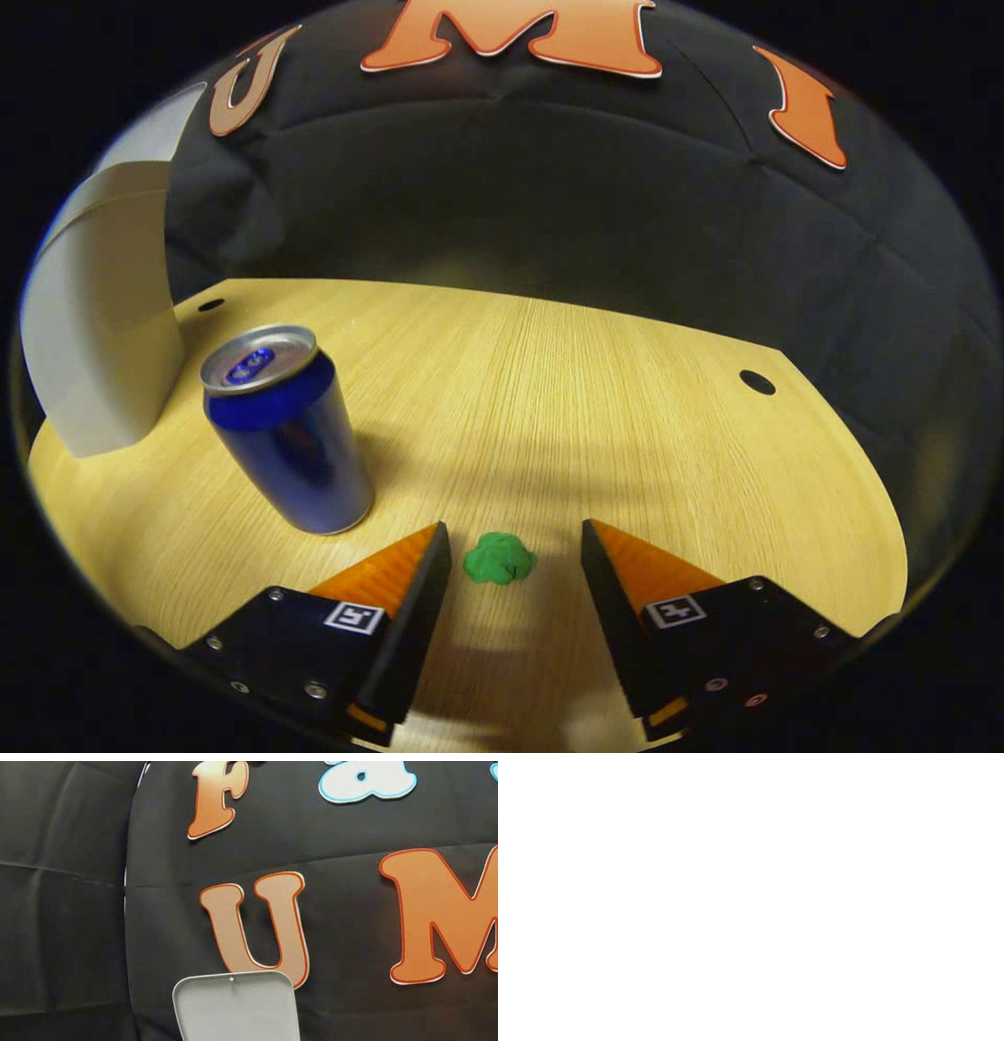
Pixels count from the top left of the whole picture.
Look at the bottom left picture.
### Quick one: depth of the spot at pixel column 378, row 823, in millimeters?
About 570 mm

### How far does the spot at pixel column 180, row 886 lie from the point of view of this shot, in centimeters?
About 85.6 cm

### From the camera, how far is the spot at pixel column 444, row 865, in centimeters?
About 47.9 cm

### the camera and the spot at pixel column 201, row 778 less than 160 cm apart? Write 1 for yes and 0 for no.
1

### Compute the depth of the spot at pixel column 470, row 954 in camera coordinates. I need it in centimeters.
About 44.5 cm

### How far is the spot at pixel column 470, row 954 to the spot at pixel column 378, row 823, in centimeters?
About 38.0 cm

